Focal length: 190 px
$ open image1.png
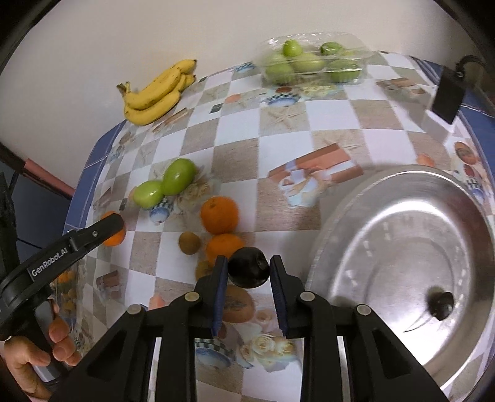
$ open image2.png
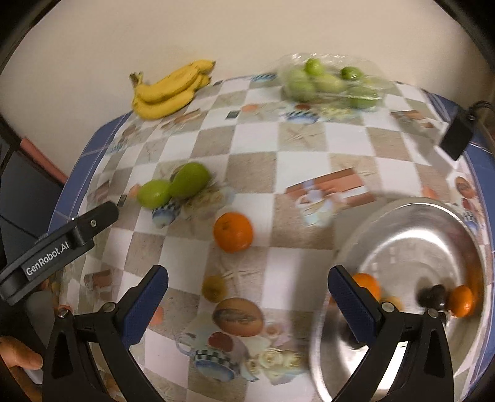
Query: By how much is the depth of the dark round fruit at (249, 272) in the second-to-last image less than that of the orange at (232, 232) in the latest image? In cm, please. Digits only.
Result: 5.7
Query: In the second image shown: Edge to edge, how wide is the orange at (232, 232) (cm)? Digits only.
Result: 3.8
